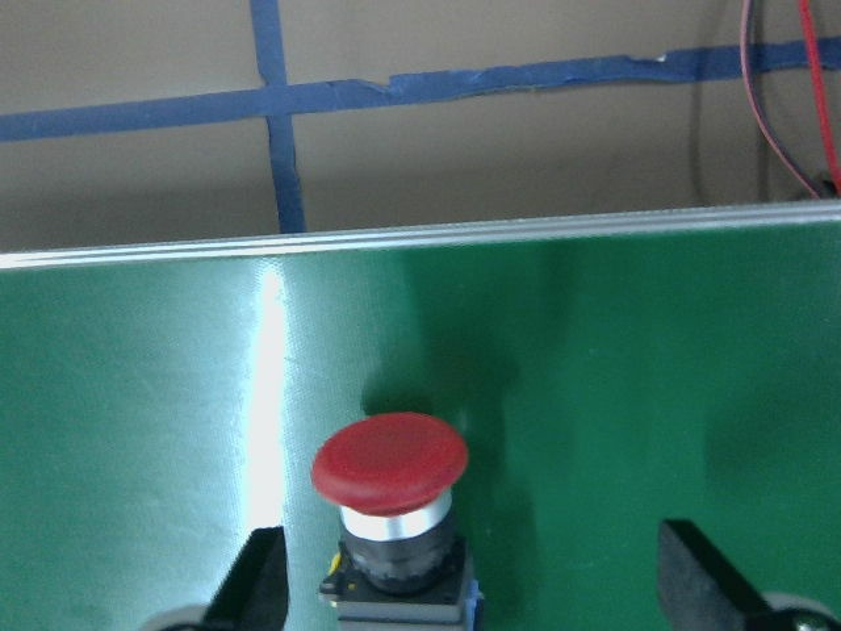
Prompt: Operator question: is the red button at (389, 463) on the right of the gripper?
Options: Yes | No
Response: No

